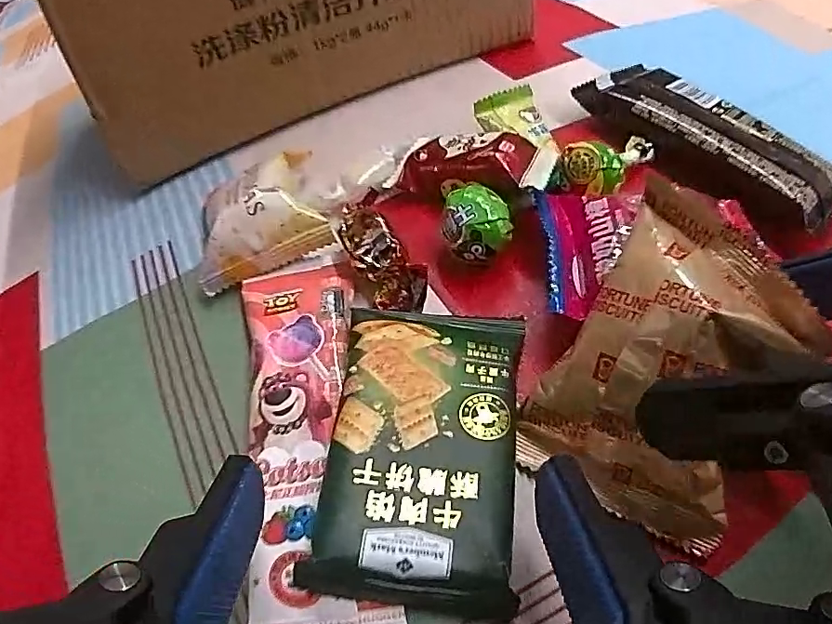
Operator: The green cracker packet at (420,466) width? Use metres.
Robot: That'd be about 0.046 m.
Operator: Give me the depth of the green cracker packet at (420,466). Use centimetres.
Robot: 13.7 cm or so.
